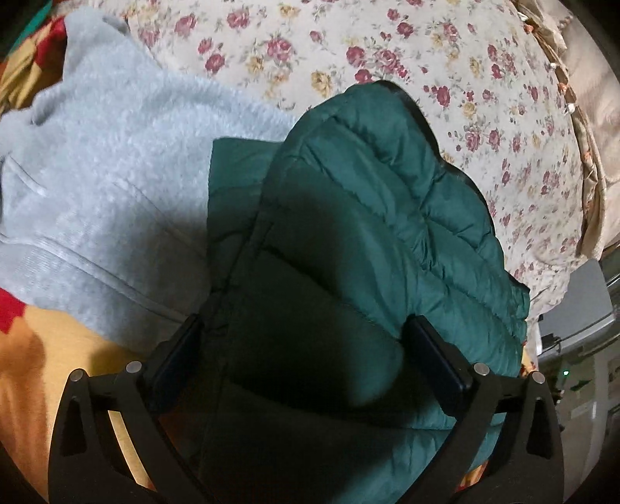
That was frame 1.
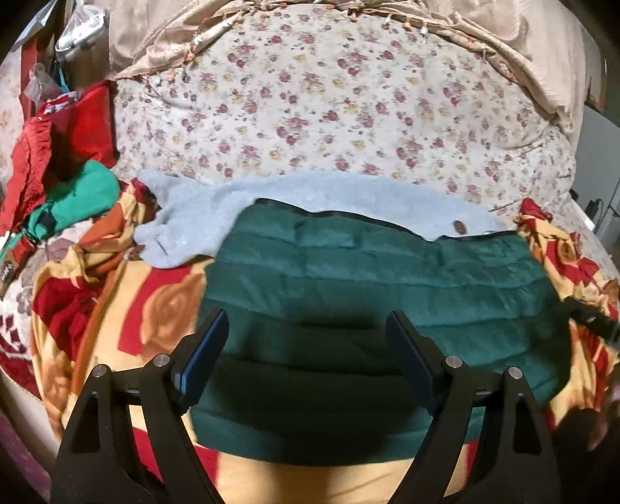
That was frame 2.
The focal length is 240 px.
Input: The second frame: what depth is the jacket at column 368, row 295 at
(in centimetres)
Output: 19.3 centimetres
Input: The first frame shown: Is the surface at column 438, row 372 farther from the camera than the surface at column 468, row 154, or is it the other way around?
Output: the surface at column 468, row 154
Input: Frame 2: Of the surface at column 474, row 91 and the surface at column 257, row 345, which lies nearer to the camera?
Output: the surface at column 257, row 345
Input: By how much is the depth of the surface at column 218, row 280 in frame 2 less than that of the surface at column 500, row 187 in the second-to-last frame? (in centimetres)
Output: 6.8 centimetres
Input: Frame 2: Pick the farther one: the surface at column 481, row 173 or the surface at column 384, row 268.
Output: the surface at column 481, row 173
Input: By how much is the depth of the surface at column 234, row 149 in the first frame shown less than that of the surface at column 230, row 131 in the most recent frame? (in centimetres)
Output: 34.7 centimetres
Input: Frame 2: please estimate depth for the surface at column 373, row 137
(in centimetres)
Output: 45.4 centimetres
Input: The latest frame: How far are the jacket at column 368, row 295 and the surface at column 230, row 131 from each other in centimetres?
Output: 47.9 centimetres
